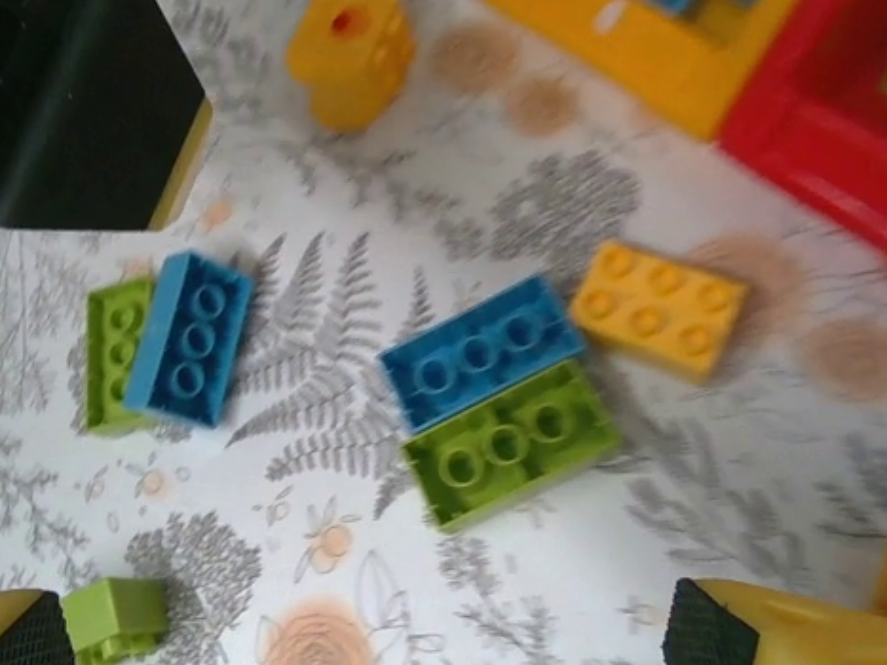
Suppose wrapping paper unrolled sideways across the frame reached the small green brick seen at (116,616) first and the orange brick seen at (658,306) second. Which edge, left or right, did it start at? -> left
If the orange brick seen at (658,306) were turned to face toward the small green brick seen at (116,616), which way would it face in the image, right or left? -> left
